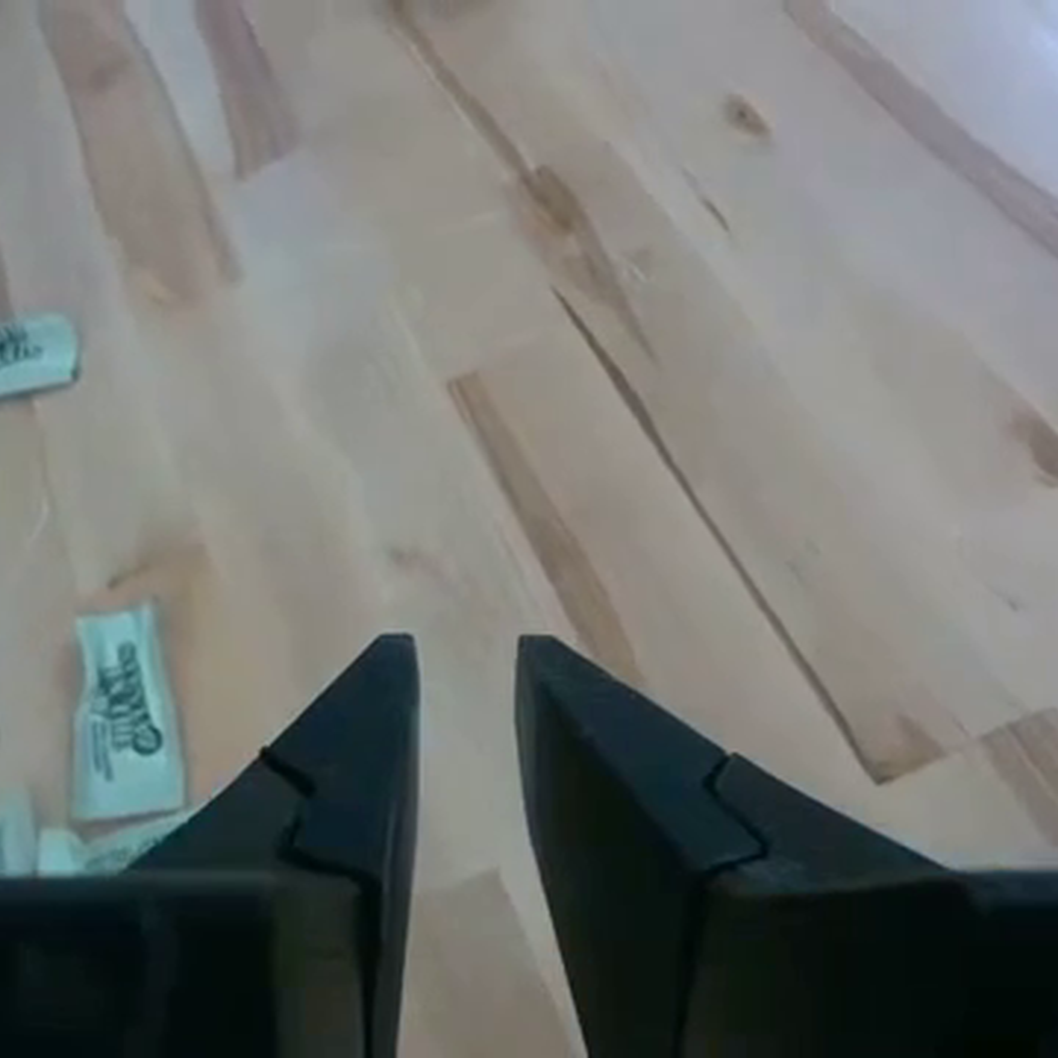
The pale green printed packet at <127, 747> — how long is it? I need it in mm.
59 millimetres

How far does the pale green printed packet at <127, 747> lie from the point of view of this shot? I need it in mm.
267 millimetres

